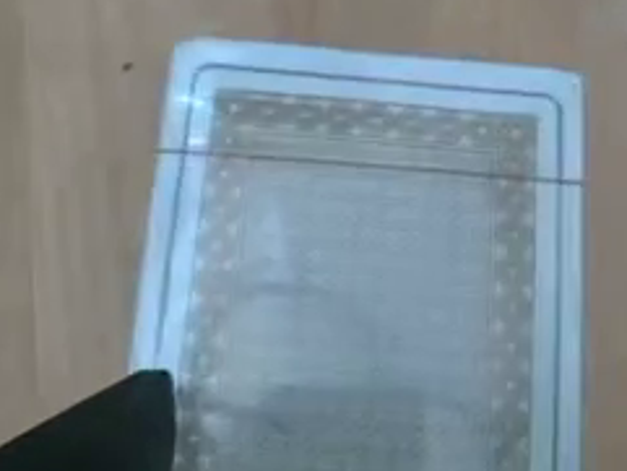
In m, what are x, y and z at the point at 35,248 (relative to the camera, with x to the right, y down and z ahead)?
(-0.047, 0.002, 0.145)

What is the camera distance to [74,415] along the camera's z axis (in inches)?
3.61

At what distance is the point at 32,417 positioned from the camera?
13.7cm

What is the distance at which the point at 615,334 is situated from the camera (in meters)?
0.140

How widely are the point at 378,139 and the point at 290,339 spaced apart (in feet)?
0.111

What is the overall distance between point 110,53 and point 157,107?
0.55 inches

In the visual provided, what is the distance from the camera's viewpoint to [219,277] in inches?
4.94

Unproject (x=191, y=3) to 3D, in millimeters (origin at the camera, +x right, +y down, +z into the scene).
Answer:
(-22, -43, 157)

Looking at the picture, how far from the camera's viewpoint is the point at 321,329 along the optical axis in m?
0.124

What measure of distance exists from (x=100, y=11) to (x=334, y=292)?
0.072 metres

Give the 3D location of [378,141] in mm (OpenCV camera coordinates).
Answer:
(10, -14, 131)

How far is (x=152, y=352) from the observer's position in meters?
0.123

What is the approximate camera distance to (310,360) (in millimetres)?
122

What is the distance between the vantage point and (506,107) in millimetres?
132

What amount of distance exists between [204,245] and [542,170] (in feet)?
0.173

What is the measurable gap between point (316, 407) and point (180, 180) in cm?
4.0

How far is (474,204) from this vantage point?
12.8cm

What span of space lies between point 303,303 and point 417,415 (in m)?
0.023
